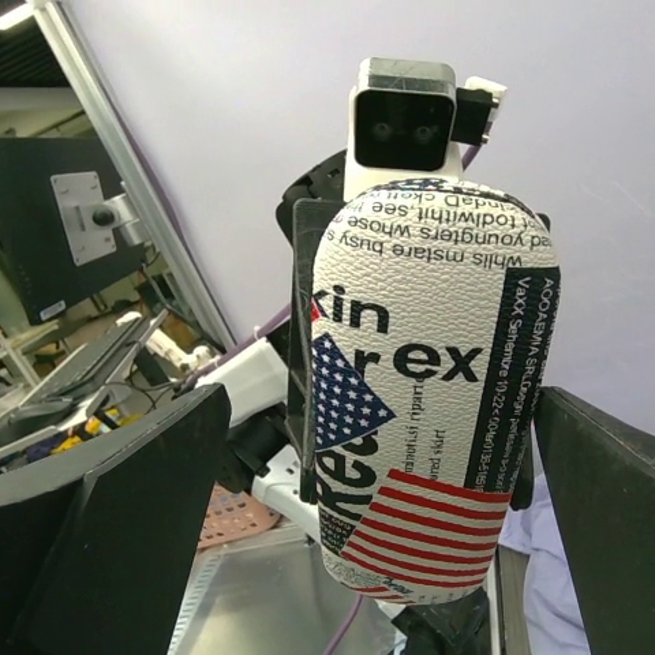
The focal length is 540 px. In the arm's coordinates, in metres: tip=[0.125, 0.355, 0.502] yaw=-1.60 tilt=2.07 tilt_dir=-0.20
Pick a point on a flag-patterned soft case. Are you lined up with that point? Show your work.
Flag-patterned soft case: at (435, 272)
Where the gripper would land if lowered vertically: (379, 397)
Error right in the picture ≈ 0.025 m
Error up in the picture ≈ -0.012 m, ignoring height (the point only appears above the landing spot because of the viewpoint)
Picture right, in the arm's axes = (cos(yaw), sin(yaw)) = (cos(-1.60), sin(-1.60)) = (-0.029, -1.000)
Picture up, in the arm's axes = (-sin(yaw), cos(yaw)) = (1.000, -0.029)
Move = error right · picture right + error up · picture up = 0.025 · (-0.029, -1.000) + (-0.012) · (1.000, -0.029) = (-0.013, -0.025) m
Target = tip + move = (0.125, 0.355) + (-0.013, -0.025) = (0.112, 0.330) m
Distance to move = √((-0.013)² + (-0.025)²) = 0.028 m
Lined up (within 0.02 m)? 0.028 ≥ 0.02, so no
